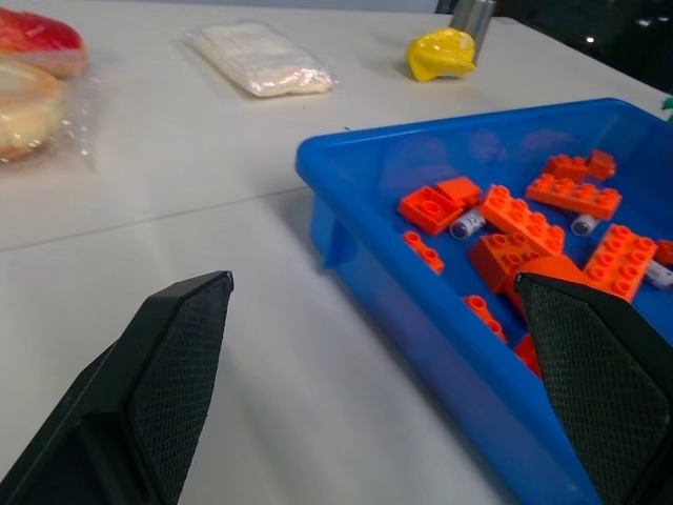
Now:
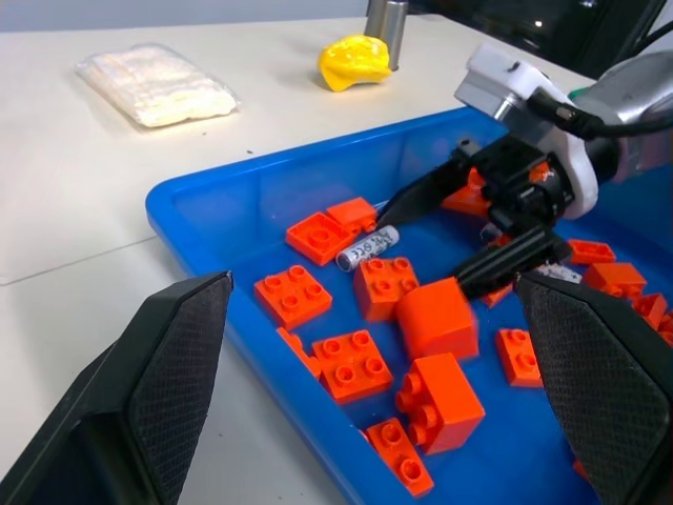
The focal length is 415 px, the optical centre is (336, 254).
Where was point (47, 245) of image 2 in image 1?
[179, 191]
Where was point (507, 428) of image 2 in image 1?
hidden
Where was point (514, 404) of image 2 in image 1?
hidden
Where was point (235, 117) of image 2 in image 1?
[329, 95]
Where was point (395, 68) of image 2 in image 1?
[475, 66]
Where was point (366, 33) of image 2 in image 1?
[454, 27]
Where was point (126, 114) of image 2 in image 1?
[234, 82]
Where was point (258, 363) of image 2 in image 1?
[427, 297]
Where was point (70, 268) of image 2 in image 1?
[202, 213]
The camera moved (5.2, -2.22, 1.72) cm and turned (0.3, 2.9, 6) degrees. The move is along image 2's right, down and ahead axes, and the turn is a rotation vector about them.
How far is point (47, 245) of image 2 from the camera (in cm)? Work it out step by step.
In image 1: (179, 191)
Lens distortion: small
Corrected for the turn = (179, 191) rotated by (-0.3, -2.9, -6) degrees = (149, 210)
Disparity in x = 149 - 47 = 102 px
Pixels from centre = 149 - 336 = -187 px
Depth = (focal length × move right - pixels from centre × move ahead) / disparity = (415 × 5.2 - (-187) × 1.72) / 102 = (2158 - (-321.64)) / 102 = 2479.64 / 102 = 24.3 cm
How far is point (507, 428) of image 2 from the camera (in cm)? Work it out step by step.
In image 1: hidden, so can't triangulate
Depth ≈ 18.9 cm
